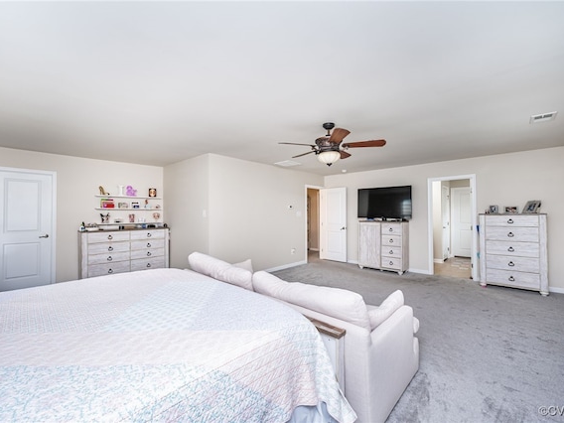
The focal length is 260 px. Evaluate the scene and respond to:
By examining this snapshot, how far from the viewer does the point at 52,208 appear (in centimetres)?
445

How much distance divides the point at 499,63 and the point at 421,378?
7.94ft

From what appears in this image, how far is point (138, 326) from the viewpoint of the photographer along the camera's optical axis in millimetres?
1314

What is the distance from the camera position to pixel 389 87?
219 cm

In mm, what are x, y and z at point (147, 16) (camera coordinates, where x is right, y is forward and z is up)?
(-733, 1412, 1062)

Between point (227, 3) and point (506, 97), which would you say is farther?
point (506, 97)

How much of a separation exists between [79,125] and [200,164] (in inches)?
73.0

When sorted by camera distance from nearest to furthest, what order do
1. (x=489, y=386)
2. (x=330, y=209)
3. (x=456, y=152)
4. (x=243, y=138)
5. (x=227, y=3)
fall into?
(x=227, y=3) < (x=489, y=386) < (x=243, y=138) < (x=456, y=152) < (x=330, y=209)

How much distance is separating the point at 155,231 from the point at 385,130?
14.7 ft

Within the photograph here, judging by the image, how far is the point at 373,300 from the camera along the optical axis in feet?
12.5

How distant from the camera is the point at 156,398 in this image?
0.86 metres

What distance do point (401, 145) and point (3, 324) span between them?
14.8 feet

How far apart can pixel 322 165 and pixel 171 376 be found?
5.12m

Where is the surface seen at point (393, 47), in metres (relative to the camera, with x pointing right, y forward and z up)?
(0.72, 1.67, 1.06)

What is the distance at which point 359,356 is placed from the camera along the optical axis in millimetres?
1425

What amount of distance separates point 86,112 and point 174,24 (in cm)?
186

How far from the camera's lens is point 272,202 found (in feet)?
18.6

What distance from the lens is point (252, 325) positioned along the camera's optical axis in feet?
4.32

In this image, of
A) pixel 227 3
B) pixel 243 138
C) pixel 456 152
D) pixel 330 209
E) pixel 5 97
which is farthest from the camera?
pixel 330 209

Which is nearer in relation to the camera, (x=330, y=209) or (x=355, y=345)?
(x=355, y=345)

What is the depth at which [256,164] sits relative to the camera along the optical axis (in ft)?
17.4

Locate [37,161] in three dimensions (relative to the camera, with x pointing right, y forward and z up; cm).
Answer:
(-405, 429, 83)

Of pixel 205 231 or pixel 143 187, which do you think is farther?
pixel 143 187
